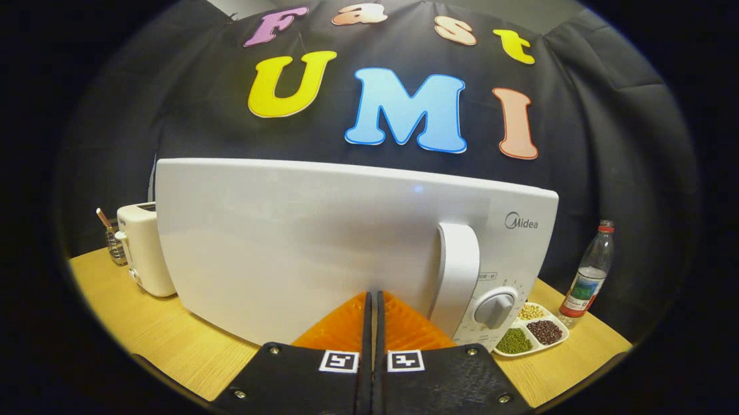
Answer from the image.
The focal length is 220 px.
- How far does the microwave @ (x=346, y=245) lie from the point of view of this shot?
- About 13.4 centimeters.
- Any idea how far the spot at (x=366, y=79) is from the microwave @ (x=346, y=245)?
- About 63.7 centimeters.
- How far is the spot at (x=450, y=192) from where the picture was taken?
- About 12.3 centimeters.
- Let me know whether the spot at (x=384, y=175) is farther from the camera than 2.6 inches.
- Yep.
